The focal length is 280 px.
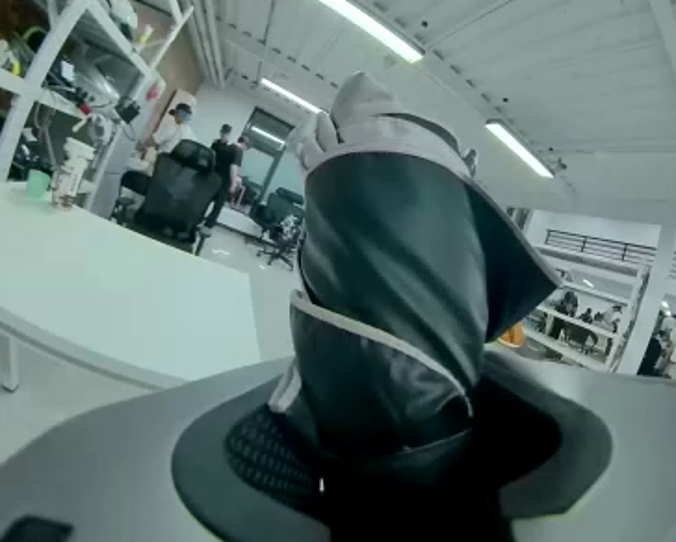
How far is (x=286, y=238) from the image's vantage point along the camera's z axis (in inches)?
176.14

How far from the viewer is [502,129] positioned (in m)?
2.195

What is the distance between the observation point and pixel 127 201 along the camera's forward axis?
1639 millimetres

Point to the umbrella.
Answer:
[392, 281]

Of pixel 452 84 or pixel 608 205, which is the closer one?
pixel 452 84

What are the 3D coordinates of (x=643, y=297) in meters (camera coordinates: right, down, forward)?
(3.555, 0.532, 2.235)

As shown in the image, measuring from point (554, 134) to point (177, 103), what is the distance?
528.4cm

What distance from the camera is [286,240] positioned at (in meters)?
4.471

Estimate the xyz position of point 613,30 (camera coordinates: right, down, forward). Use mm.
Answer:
(1790, -1522, 863)

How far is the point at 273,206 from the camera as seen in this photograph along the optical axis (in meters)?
4.721

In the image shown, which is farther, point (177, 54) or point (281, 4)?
point (177, 54)

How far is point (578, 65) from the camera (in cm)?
132.7

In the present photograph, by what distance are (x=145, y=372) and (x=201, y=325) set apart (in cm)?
17.8

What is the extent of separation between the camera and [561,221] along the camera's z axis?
4.041 meters

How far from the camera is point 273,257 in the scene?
459.7 centimetres

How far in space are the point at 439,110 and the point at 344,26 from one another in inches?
63.02

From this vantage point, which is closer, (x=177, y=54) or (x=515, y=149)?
(x=515, y=149)

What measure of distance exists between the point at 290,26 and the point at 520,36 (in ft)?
8.536
